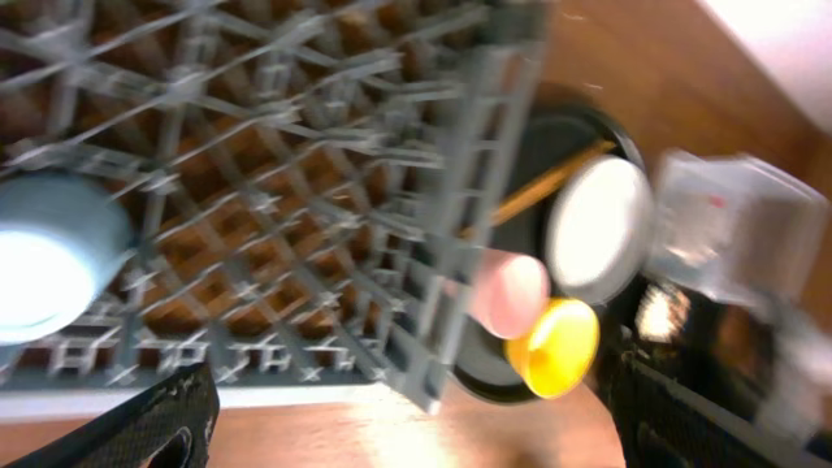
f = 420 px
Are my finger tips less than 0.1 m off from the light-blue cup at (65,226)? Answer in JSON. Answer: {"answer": false}
